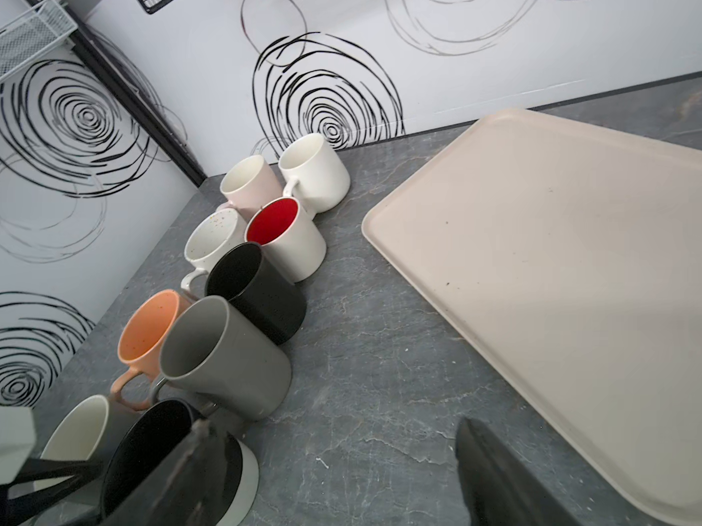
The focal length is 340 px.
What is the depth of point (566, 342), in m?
0.272
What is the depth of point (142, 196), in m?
0.797
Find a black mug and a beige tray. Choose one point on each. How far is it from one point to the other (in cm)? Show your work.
Black mug: at (277, 303), depth ~ 38.2 cm
Beige tray: at (624, 264), depth ~ 28.8 cm
Gap in the image plane ~ 32.0 cm
Depth gap = 38.2 - 28.8 = 9.4 cm
Total distance = sqrt(gap in the image plane**2 + depth gap**2) = sqrt(32.0**2 + 9.4**2) = 33.4 cm
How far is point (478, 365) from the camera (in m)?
0.294
